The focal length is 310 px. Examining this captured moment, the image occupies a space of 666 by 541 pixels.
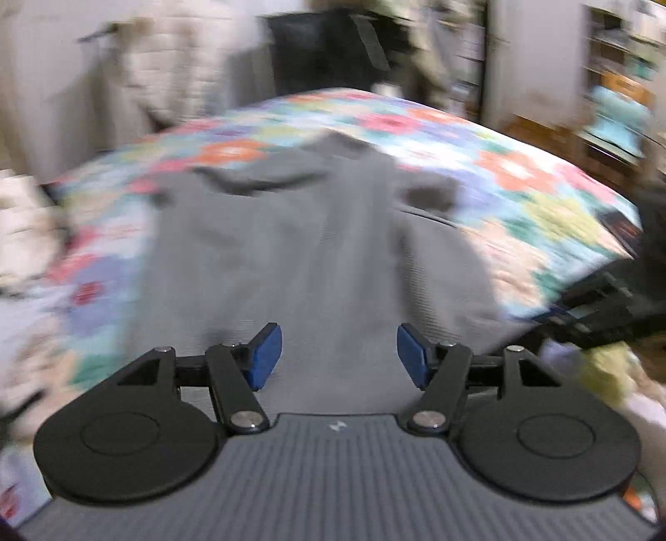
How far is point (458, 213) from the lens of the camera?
16.46 inches

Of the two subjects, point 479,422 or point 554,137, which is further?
point 554,137

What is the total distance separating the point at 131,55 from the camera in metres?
0.813

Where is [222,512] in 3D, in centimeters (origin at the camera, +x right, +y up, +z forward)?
(-1.8, -4.0, 3.5)

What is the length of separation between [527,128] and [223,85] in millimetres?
2867

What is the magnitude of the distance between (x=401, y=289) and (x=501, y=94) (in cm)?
307.5

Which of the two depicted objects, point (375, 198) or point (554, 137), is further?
point (554, 137)

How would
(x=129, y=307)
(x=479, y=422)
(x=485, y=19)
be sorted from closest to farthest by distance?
1. (x=479, y=422)
2. (x=129, y=307)
3. (x=485, y=19)

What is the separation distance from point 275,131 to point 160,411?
2.512 ft

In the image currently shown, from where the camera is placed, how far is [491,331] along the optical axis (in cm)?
25.7

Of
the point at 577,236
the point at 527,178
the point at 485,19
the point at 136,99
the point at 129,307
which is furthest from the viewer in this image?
the point at 485,19

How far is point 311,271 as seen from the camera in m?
0.325

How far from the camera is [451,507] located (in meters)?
0.036

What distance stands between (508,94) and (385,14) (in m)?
1.917

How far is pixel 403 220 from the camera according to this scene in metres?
0.378

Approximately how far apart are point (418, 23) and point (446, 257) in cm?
167.9

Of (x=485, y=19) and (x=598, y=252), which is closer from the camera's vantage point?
(x=598, y=252)

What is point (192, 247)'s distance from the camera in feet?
1.173

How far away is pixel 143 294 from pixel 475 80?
2.848m

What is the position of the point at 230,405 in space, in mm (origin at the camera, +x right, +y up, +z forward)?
(-25, -34, 66)

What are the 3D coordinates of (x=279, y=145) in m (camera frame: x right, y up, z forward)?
(-0.126, 0.253, 0.645)

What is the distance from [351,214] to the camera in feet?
1.285

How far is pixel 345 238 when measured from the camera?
35.9cm
